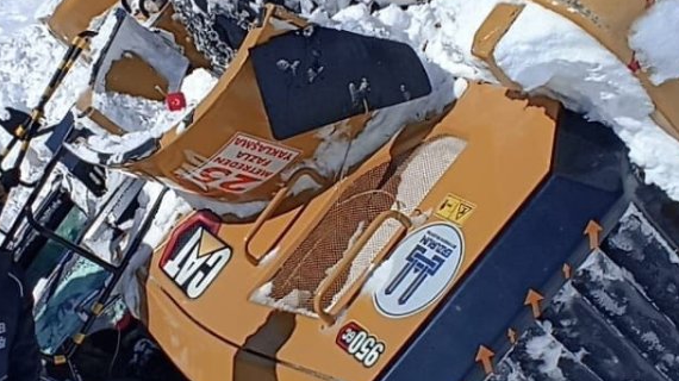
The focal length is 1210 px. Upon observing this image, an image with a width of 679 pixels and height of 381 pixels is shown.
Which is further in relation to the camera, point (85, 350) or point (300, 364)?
point (85, 350)

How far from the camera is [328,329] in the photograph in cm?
342

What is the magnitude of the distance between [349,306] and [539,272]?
1.80 feet

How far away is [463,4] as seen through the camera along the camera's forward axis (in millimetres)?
3364

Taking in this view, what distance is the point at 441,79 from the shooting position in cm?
383

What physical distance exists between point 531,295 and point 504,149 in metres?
0.46

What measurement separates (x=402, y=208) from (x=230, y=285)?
0.64 meters

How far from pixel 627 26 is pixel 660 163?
390 mm

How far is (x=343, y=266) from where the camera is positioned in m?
3.53

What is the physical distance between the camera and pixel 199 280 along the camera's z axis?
396 cm

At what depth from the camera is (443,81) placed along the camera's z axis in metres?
3.84

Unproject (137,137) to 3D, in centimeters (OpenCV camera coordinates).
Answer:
(-63, -16, 373)

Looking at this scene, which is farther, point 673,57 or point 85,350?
point 85,350

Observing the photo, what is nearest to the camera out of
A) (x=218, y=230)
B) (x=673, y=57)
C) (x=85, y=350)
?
(x=673, y=57)

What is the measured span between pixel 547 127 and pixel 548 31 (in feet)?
1.03

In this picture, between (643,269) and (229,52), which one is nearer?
(643,269)

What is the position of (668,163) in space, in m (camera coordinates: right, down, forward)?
(0.86, -0.07, 3.25)

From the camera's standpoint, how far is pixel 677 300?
10.9ft

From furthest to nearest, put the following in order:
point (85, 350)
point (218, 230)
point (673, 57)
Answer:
point (85, 350)
point (218, 230)
point (673, 57)

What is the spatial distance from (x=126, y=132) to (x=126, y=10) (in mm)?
500

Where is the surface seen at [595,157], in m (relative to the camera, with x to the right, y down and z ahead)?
(0.68, -0.09, 3.30)

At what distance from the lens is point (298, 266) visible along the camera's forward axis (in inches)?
145

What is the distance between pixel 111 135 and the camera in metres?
4.42
